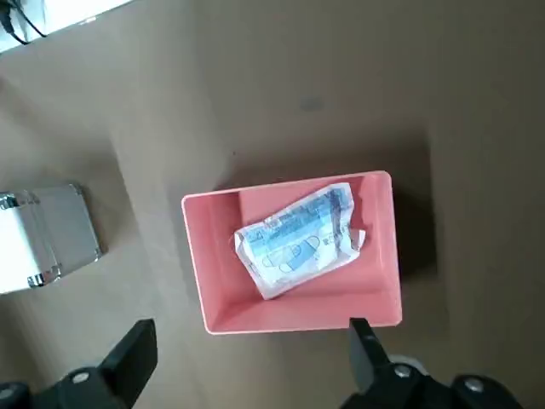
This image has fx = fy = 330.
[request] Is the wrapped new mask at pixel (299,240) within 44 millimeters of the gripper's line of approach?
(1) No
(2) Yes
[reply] (1) No
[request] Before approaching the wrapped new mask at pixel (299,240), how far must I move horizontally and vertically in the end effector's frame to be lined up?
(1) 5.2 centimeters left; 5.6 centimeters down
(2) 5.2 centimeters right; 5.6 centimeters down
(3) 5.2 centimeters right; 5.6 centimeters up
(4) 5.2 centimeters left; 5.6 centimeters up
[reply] (2) 5.2 centimeters right; 5.6 centimeters down
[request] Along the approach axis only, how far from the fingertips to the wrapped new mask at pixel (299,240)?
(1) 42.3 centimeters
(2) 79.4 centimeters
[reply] (1) 42.3 centimeters
